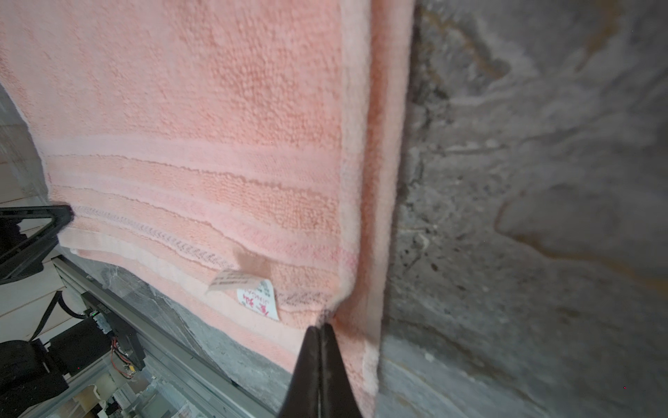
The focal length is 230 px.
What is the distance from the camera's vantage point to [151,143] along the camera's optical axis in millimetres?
114

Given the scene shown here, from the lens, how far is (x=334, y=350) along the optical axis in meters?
0.077

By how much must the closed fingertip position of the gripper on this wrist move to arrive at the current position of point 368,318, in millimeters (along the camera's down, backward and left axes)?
(-7, -2, -22)

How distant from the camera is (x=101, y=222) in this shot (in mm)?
200

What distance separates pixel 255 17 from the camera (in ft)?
0.218

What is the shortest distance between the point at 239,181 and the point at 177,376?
0.322 metres

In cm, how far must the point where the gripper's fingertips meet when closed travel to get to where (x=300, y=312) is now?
1.7

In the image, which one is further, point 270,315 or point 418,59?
point 270,315

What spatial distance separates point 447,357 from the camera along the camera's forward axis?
0.085 meters

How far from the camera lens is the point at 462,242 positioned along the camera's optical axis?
0.228ft

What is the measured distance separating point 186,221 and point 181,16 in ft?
0.283

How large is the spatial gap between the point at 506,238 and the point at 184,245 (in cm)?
15.0

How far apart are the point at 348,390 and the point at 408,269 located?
39 mm

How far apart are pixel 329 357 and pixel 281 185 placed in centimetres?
5.6

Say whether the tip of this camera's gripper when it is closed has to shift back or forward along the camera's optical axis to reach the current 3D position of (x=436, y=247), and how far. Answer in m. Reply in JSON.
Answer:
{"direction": "back", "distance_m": 0.020}

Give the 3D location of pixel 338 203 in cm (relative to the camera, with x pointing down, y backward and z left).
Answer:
(-0.1, -8.3, -0.7)

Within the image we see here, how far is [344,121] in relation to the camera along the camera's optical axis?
0.070 meters

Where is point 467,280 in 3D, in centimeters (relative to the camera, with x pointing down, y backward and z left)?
(2.2, -7.2, -4.6)

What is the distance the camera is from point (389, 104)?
66mm

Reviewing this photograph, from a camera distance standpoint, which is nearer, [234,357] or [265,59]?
[265,59]

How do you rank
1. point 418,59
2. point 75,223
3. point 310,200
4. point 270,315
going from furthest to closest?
1. point 75,223
2. point 270,315
3. point 310,200
4. point 418,59

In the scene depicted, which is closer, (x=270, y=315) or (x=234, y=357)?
(x=270, y=315)

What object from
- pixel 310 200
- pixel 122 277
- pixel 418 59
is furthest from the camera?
pixel 122 277

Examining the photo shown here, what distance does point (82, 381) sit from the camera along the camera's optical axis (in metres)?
0.606

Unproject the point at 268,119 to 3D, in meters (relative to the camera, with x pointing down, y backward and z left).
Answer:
(-0.026, -0.077, 0.017)

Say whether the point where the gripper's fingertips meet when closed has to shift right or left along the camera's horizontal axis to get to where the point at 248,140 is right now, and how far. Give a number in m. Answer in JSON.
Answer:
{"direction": "left", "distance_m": 0.024}

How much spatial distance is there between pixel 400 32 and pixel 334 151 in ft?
0.109
